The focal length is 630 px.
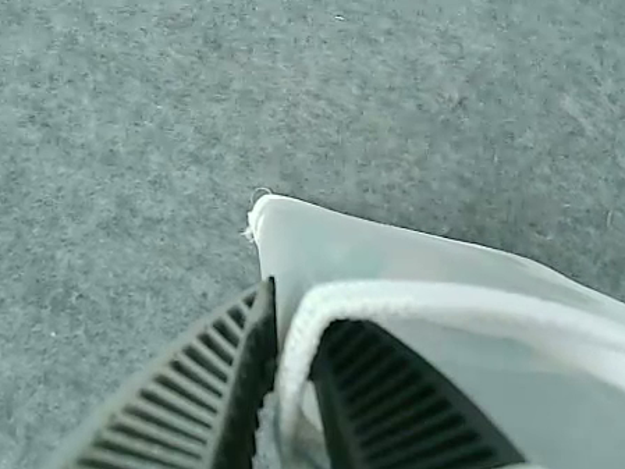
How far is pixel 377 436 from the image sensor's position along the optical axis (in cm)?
9.2

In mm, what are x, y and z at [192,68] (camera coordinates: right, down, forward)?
(-65, -90, 347)

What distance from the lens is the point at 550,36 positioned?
1.274 feet

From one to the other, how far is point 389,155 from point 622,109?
156mm

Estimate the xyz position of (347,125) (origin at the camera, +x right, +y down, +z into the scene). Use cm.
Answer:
(1.9, -6.1, 34.9)

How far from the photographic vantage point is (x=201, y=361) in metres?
0.11

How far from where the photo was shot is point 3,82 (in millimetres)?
321

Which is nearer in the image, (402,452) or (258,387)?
(402,452)

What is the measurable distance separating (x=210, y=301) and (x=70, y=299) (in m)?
0.06

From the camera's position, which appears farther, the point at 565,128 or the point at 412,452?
the point at 565,128

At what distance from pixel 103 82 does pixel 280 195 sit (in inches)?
4.32

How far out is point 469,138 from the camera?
1.174ft

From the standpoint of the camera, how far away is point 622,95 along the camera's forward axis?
1.256 ft

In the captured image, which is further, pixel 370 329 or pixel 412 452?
pixel 370 329

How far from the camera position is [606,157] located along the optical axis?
0.37 meters

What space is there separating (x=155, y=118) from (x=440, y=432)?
278mm

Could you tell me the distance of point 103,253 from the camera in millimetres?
309
